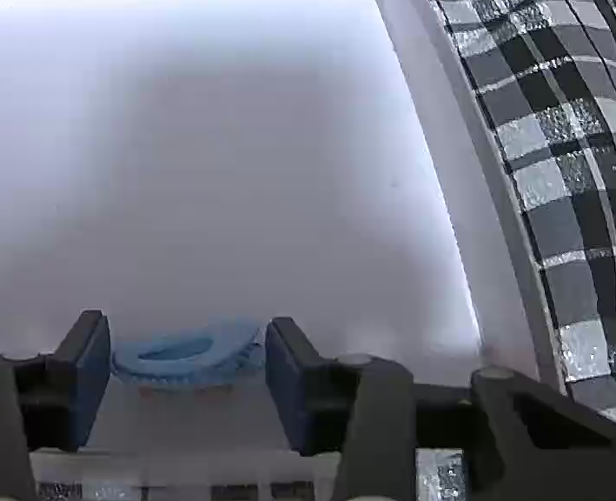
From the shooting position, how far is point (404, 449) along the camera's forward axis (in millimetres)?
75

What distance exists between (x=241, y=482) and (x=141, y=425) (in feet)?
0.10

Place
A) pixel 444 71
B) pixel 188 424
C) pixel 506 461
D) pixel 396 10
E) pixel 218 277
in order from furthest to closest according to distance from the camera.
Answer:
pixel 396 10
pixel 444 71
pixel 218 277
pixel 188 424
pixel 506 461

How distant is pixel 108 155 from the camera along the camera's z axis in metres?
0.22

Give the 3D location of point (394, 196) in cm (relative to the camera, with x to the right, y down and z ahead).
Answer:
(2.9, -1.8, 21.7)

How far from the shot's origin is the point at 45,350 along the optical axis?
17.6cm

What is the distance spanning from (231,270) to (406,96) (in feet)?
0.33

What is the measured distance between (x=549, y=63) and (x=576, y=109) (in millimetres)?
27

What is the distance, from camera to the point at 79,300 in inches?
7.34

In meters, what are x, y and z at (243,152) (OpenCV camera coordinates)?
(-0.022, -0.034, 0.223)

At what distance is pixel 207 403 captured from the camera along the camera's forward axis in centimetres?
17.1

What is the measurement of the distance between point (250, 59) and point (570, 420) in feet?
0.67

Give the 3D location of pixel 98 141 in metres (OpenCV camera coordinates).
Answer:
(-0.074, -0.039, 0.221)

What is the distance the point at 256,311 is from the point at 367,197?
0.06m

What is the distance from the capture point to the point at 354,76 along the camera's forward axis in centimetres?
24.7

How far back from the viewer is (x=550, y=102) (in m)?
0.23

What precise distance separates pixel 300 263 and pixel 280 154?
0.146 ft

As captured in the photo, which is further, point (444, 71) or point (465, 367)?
point (444, 71)

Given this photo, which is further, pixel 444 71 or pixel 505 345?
pixel 444 71

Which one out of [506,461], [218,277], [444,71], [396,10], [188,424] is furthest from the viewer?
[396,10]

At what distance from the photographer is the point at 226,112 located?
0.23 meters

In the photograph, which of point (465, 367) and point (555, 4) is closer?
point (465, 367)

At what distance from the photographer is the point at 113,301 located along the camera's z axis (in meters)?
0.19
